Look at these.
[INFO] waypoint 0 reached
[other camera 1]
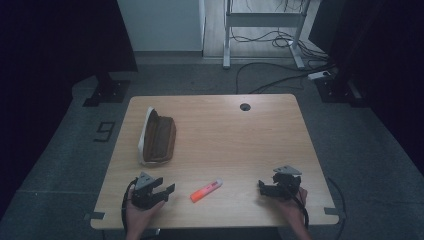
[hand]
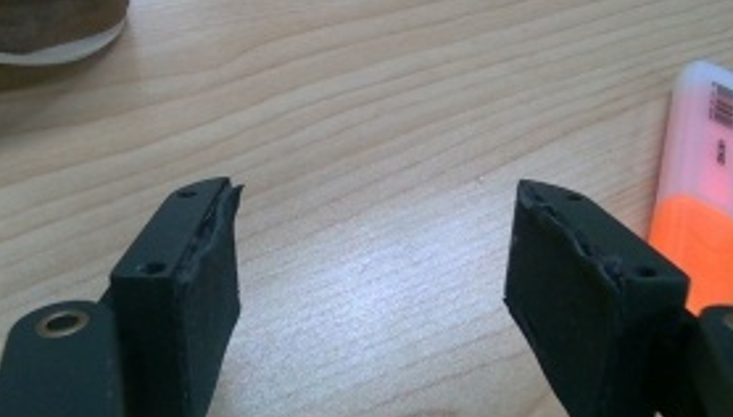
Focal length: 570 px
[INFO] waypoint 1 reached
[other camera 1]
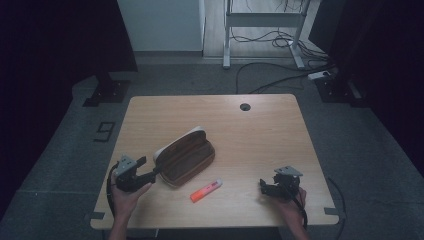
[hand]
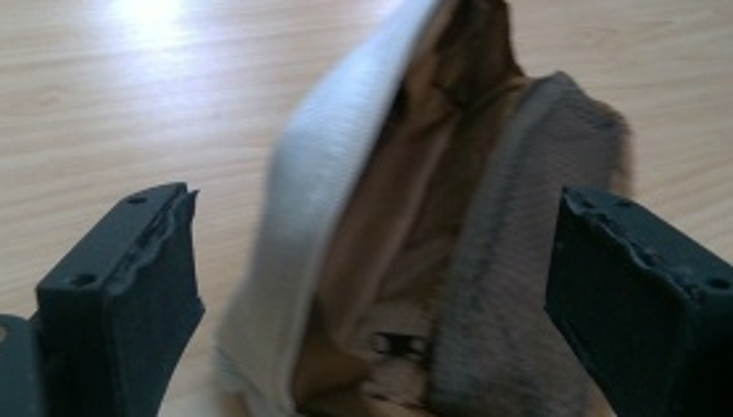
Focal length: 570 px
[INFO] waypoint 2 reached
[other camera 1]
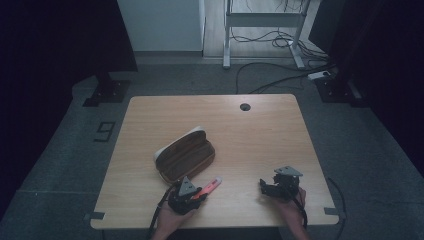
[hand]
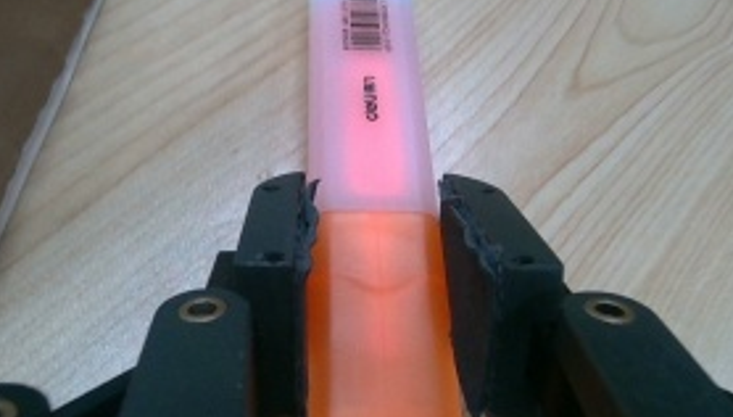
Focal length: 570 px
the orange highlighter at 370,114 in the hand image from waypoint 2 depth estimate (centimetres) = 10
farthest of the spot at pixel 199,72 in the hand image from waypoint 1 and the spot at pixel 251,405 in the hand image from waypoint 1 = spot at pixel 199,72 in the hand image from waypoint 1
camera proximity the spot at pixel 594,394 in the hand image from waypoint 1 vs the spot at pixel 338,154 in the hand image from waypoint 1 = spot at pixel 338,154 in the hand image from waypoint 1
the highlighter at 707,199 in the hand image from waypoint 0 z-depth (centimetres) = 17
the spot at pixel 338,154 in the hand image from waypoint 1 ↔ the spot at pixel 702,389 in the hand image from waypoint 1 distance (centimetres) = 7
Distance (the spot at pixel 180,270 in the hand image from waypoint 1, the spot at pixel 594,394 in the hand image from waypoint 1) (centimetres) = 13
